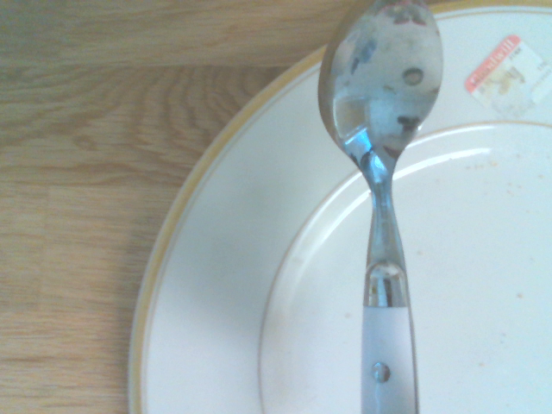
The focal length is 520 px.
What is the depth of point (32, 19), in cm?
22.3
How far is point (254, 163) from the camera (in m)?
0.19
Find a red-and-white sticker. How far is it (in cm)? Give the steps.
Pixel: (511, 82)
Opposite edges: (488, 106), (537, 54)
Size in pixels = sqrt((537 - 488)**2 + (106 - 54)**2) = 71 px
True size ~ 2.4 cm
Distance from the camera = focal length * true size / size in pixels = 520 * 2.4 / 71 = 17.6 cm
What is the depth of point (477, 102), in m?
0.19
